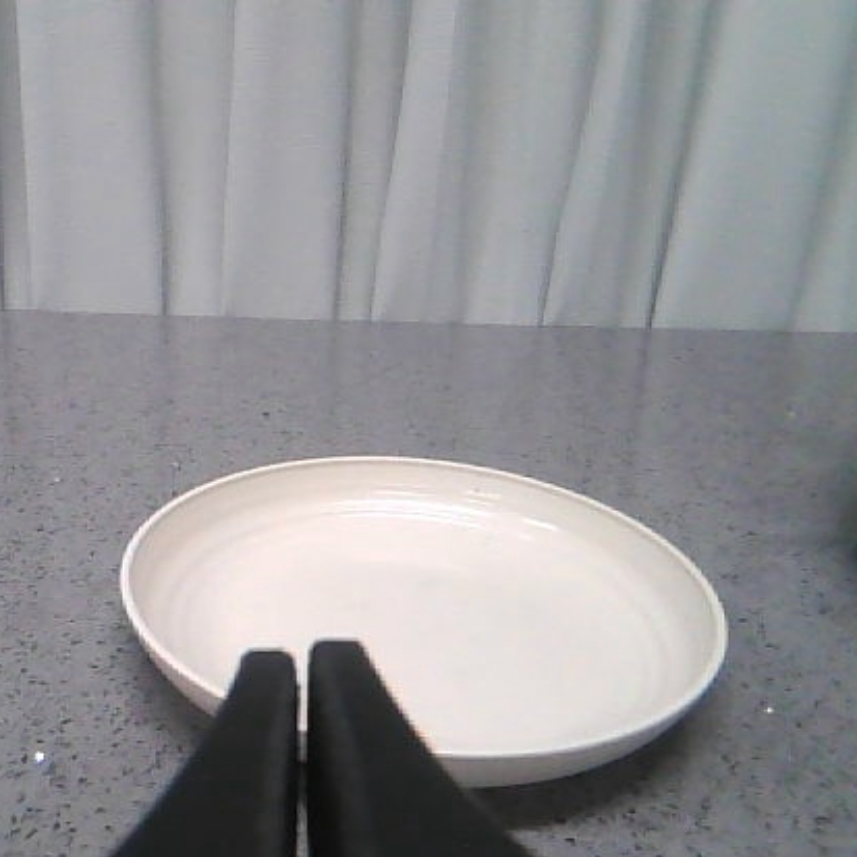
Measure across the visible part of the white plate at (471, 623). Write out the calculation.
Real size: about 19.2 cm
Endpoints: (142, 529), (704, 690)
Size in the image = sqrt((704 - 142)^2 + (690 - 529)^2) = 585 px
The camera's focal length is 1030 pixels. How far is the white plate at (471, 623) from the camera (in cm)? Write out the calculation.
Depth = focal length * real size / size in the image = 1030 * 19.2 / 585 = 33.8 cm
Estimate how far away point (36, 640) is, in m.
0.353
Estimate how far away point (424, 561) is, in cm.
39.8
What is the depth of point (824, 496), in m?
0.492
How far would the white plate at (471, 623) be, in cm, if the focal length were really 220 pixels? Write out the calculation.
Depth = focal length * real size / size in the image = 220 * 19.2 / 585 = 7.2 cm
